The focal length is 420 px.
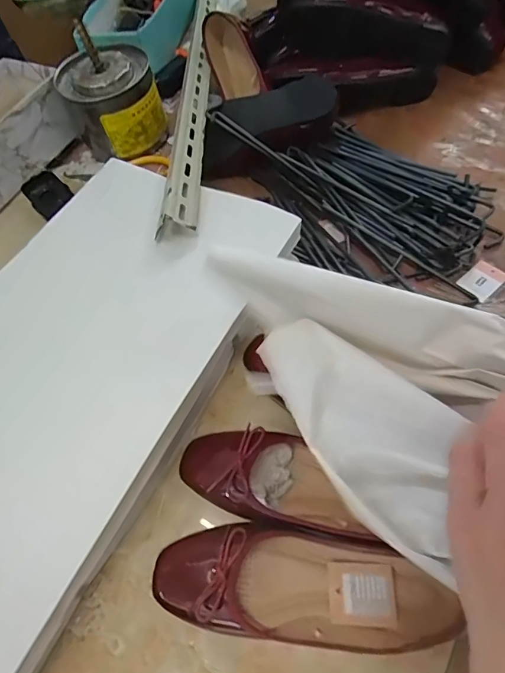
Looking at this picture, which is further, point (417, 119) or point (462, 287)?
point (417, 119)

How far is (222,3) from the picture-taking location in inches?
30.65

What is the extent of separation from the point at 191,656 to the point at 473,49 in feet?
2.862

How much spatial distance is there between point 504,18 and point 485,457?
0.811m

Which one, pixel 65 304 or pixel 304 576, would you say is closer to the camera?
pixel 304 576

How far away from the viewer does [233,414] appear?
43.9 centimetres

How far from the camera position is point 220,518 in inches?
15.73

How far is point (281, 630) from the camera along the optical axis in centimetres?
33.3

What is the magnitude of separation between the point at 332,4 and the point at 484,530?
0.663 m

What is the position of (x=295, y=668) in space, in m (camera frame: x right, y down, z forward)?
(0.035, 0.265, 0.336)

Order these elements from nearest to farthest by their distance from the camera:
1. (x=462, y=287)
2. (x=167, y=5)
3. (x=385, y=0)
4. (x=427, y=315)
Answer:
(x=427, y=315) → (x=462, y=287) → (x=385, y=0) → (x=167, y=5)

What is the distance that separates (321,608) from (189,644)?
0.378 ft

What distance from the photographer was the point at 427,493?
0.762 ft

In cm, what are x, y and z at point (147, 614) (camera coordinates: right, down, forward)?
(-9.0, 23.9, 36.3)

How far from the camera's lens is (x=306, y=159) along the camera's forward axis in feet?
1.900

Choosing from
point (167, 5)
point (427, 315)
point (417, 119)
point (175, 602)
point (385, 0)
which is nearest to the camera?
point (427, 315)

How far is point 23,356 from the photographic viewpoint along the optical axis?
1.612 ft

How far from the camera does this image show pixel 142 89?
1.962ft

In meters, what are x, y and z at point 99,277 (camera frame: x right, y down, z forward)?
(-0.190, -0.073, 0.521)

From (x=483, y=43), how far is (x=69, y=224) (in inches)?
26.71

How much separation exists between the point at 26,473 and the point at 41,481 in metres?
0.017

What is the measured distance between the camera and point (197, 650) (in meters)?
0.349

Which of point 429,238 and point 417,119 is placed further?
point 417,119
